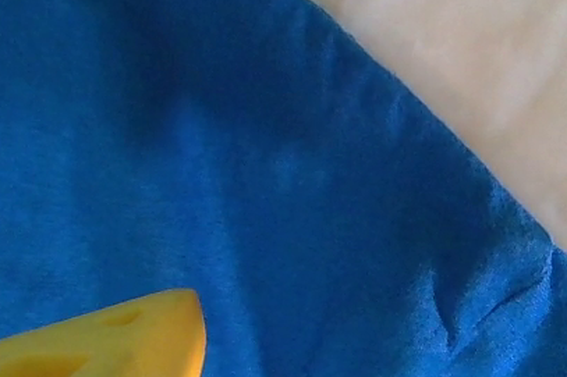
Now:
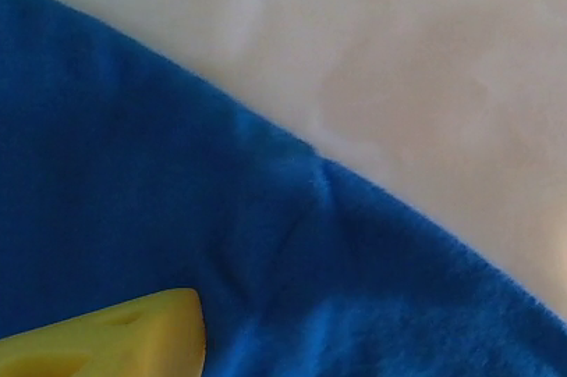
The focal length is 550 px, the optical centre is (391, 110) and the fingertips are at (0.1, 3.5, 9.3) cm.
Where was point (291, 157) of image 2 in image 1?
[531, 240]
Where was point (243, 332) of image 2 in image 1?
[437, 365]
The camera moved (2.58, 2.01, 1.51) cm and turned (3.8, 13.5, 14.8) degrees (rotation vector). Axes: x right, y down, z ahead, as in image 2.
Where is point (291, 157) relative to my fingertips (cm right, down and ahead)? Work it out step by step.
Same point in image 1: (531, 240)
Lens distortion: small
With the camera's turn undone = (531, 240) rotated by (-3.8, -13.5, -14.8) degrees = (433, 250)
Shift in x = 433 - 291 = 142 px
Pixels from centre = 433 - 391 = 42 px
Depth = (focal length × move right - pixels from centre × move ahead) / shift = (550 × 2.58 - 42 × 1.51) / 142 = (1419 - 63.42) / 142 = 1355.58 / 142 = 9.5 cm
Right of the camera = (x - centre x) × depth / focal length = (291 - 391) × 9.5 / 550 = -1.7 cm
Down from the camera = (y - centre y) × depth / focal length = (157 - 110) × 9.5 / 550 = 0.8 cm
Offset = (right, down, depth) - fingertips = (-1.7, 0.8, 9.5) - (0.1, 3.5, 9.3) = (-1.8, -2.7, 0.2) cm
Would closing now pinch that exact spot? no
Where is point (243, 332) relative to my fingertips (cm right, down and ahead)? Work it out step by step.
Same point in image 1: (437, 365)
Lens distortion: small
With the camera's turn undone = (437, 365) rotated by (-3.8, -13.5, -14.8) degrees = (378, 405)
Shift in x = 378 - 243 = 135 px
Pixels from centre = 378 - 391 = -13 px
Depth = (focal length × move right - pixels from centre × move ahead) / shift = (550 × 2.58 - (-13) × 1.51) / 135 = (1419 - (-19.63)) / 135 = 1438.63 / 135 = 10.7 cm
Right of the camera = (x - centre x) × depth / focal length = (243 - 391) × 10.7 / 550 = -2.9 cm
Down from the camera = (y - centre y) × depth / focal length = (332 - 110) × 10.7 / 550 = 4.3 cm
Offset = (right, down, depth) - fingertips = (-2.9, 4.3, 10.7) - (0.1, 3.5, 9.3) = (-3.0, 0.8, 1.4) cm
Would closing now pinch that exact spot? maybe
